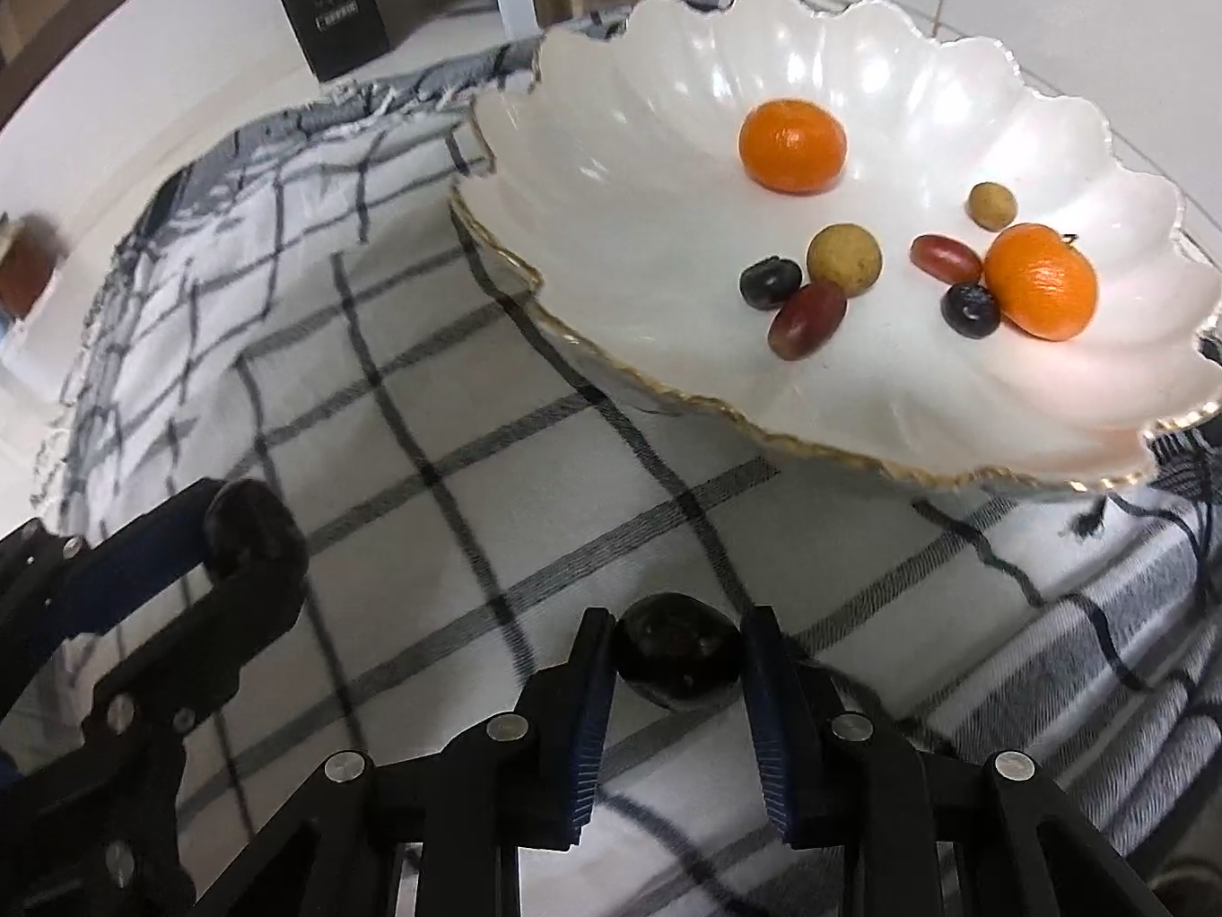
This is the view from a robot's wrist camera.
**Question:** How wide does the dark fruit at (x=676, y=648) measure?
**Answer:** 2.7cm

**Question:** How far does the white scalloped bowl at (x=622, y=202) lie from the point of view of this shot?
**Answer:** 20.2cm

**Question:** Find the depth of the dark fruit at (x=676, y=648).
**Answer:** 10.6cm

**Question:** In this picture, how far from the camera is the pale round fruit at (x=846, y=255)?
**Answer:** 16.8cm

